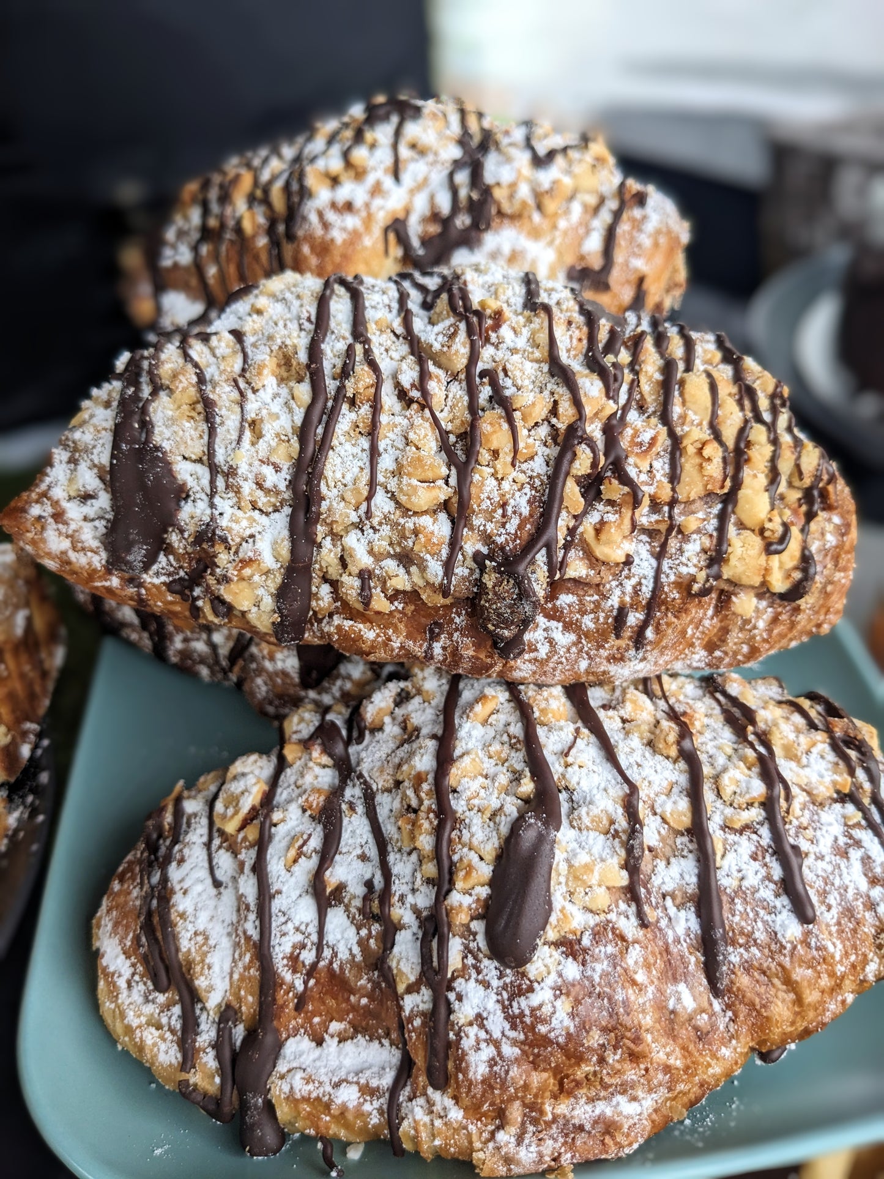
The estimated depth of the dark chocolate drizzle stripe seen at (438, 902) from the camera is 22.0 cm.
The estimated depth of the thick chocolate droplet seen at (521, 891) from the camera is 21.6 cm.
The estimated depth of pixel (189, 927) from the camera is 23.5 cm.
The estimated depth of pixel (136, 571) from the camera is 23.3 cm.
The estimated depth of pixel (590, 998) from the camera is 21.4 cm.
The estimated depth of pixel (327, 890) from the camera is 23.0 cm.
